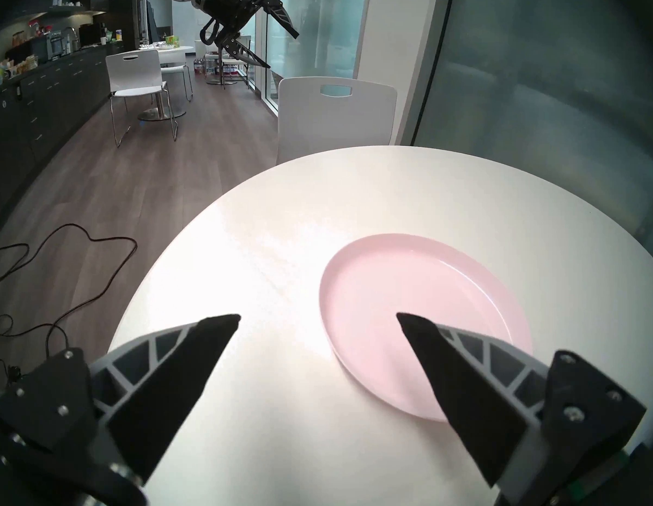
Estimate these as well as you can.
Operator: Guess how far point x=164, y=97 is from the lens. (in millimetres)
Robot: About 3112 millimetres.
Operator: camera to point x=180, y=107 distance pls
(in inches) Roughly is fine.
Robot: About 127 inches.
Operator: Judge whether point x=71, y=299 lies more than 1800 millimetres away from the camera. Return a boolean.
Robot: False
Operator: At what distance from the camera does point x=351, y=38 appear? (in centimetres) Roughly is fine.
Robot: About 154 centimetres.
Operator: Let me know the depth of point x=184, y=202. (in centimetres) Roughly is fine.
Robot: About 166 centimetres.
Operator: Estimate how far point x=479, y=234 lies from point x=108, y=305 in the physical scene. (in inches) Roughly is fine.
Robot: About 54 inches.
